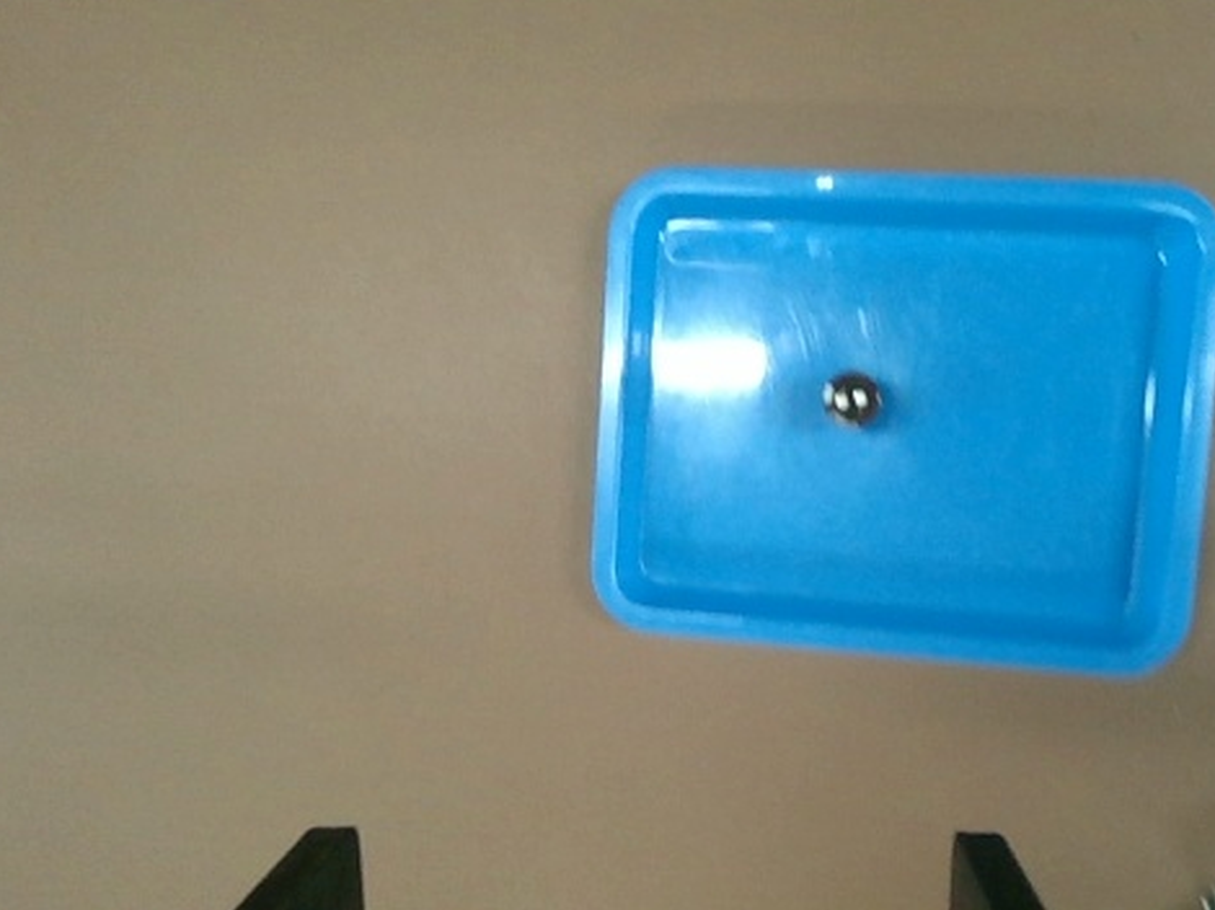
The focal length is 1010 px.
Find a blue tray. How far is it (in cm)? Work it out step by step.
Pixel: (1012, 337)
Edges: (603, 397), (1207, 433)
Span in the image = √((1207 − 603)² + (433 − 397)²) = 605 px
True span ≈ 33.1 cm
Depth = focal length × true span / span in the image = 1010 × 33.1 / 605 = 55.3 cm
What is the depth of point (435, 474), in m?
0.620
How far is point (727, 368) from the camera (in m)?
0.589
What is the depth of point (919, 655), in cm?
56.5
